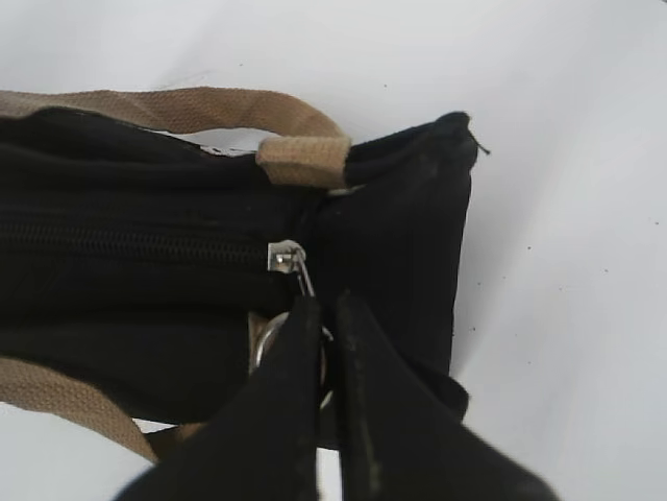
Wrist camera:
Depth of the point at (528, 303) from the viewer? Approximately 31.1 centimeters
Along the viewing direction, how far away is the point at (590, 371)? Approximately 30.4 centimeters
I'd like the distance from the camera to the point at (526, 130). Approximately 31.8 centimeters
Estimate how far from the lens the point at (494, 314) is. Approximately 31.3 centimeters
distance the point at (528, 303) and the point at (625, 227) Approximately 7.3 centimeters
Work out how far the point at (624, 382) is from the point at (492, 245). Approximately 10.8 centimeters
